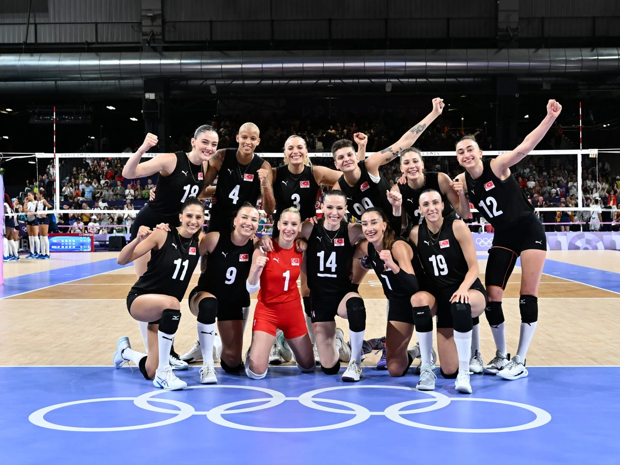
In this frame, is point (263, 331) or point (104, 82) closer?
point (263, 331)

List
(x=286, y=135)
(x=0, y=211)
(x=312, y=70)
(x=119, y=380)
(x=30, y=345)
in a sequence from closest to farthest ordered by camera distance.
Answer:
(x=119, y=380)
(x=30, y=345)
(x=0, y=211)
(x=312, y=70)
(x=286, y=135)

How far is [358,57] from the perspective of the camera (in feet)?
59.3

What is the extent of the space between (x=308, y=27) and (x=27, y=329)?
16473 millimetres

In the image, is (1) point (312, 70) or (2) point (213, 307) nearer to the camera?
(2) point (213, 307)

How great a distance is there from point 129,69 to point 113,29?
3.31 m

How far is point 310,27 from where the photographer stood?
2050cm

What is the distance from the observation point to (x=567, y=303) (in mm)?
8080

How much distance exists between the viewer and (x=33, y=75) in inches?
718

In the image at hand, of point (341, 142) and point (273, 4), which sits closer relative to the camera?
point (341, 142)

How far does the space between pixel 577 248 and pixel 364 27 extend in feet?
33.1

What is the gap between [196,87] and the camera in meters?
20.3

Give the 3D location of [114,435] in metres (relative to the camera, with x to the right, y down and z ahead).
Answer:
(-1.03, 1.08, 3.20)

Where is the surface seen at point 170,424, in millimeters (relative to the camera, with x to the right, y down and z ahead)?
(-785, 1077, 3386)

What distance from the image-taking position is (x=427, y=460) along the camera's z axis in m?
2.80

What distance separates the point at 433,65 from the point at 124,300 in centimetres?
1277

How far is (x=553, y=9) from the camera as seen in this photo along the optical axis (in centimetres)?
2005

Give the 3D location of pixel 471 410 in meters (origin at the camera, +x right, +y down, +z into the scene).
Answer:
(0.98, 1.08, 3.64)

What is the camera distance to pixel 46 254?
17648 millimetres

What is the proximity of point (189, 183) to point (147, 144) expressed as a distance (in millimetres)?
605

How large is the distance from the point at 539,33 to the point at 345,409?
19918 millimetres

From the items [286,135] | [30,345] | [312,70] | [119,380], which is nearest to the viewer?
[119,380]

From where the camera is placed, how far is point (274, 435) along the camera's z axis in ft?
10.4
